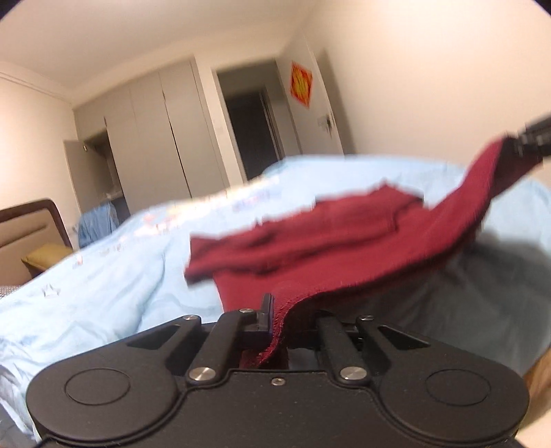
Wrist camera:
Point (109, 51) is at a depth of 73.9 in.
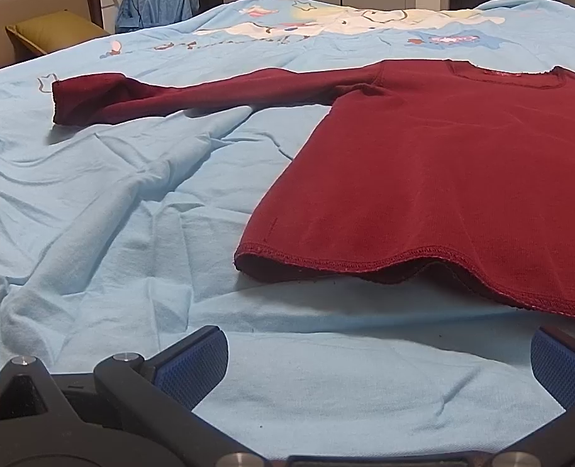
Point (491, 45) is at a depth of 33.3 in.
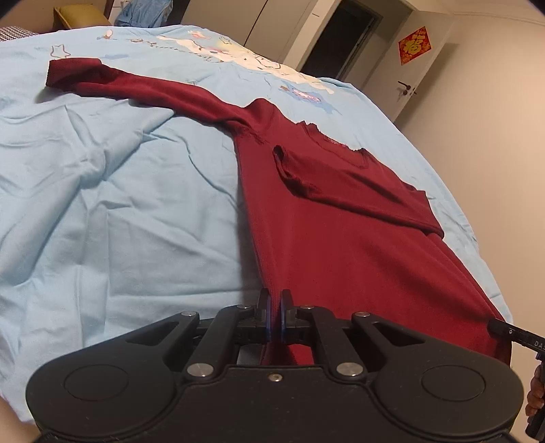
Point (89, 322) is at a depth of 4.9 in.
